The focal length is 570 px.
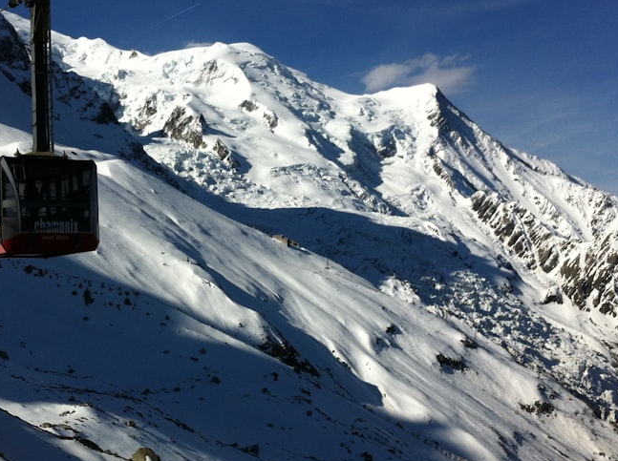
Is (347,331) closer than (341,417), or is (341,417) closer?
(341,417)

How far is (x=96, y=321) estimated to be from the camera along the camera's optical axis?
32.3 m

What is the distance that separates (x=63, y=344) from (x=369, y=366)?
101 feet

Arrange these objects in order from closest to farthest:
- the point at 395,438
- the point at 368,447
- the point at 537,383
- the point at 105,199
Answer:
the point at 368,447 < the point at 395,438 < the point at 105,199 < the point at 537,383

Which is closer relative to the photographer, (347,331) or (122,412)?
(122,412)

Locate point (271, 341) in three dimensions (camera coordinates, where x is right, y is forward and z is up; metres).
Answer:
(-2.78, 41.63, -8.05)

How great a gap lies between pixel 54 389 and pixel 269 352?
65.0 feet

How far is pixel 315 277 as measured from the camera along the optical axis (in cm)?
6475

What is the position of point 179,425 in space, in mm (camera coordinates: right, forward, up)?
(-5299, 22973, -7906)

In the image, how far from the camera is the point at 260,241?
67.9 meters

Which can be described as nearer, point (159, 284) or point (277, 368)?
point (277, 368)

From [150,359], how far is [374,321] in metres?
33.8

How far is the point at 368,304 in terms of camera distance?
63.1 m

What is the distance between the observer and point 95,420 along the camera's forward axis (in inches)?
744

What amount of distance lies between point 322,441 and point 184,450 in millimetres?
9963

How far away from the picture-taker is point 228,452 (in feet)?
72.0

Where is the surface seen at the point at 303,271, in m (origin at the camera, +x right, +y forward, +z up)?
(-0.77, 65.36, -4.67)

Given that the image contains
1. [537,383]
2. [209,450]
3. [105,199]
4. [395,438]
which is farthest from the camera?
[537,383]

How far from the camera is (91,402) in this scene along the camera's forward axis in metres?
21.4

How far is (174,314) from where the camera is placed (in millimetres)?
35976

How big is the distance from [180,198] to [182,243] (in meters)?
14.9

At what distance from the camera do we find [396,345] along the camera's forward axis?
5888cm

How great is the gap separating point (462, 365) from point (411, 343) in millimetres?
6893
